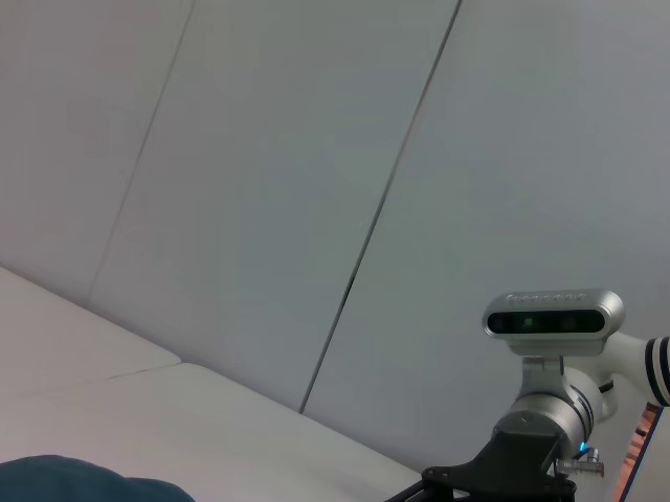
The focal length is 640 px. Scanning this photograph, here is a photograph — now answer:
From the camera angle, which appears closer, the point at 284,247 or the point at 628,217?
the point at 628,217

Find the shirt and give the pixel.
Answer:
[84, 484]

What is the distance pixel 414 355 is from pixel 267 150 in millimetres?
360

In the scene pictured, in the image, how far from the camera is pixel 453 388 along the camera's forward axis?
2.787 feet

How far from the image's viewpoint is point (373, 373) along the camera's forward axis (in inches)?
34.60

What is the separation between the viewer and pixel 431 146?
0.86m

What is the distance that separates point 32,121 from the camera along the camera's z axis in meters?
1.04

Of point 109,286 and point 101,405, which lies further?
point 109,286

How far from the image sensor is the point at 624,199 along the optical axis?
797 mm

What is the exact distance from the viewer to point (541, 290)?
32.24 inches

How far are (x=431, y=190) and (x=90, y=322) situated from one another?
1.729 ft

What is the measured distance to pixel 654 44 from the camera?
79.1 centimetres

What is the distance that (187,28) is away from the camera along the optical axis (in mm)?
970

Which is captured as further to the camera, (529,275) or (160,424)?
(529,275)

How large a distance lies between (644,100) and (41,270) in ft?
2.97

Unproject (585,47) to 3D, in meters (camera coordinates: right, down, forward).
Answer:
(0.325, -0.264, 0.814)

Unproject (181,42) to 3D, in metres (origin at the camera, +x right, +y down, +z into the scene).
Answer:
(-0.221, -0.324, 0.973)

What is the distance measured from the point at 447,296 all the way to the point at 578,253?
0.17 metres
